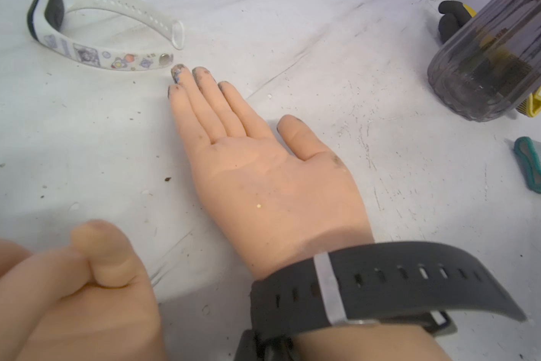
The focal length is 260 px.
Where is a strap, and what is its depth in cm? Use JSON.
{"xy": [397, 279], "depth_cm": 8.6}
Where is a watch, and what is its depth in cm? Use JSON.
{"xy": [56, 1], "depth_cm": 18.5}
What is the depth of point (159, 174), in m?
0.154
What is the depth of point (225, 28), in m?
0.248
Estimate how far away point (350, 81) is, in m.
0.266
